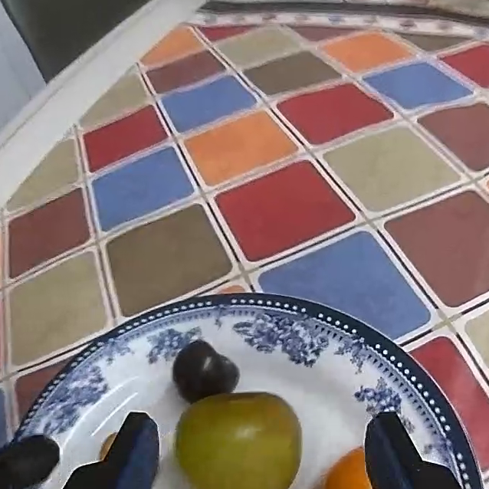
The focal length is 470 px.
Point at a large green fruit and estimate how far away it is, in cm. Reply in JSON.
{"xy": [239, 444], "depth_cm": 15.4}
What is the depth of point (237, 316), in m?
0.226
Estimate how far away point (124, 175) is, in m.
0.330
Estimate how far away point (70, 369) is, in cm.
22.5
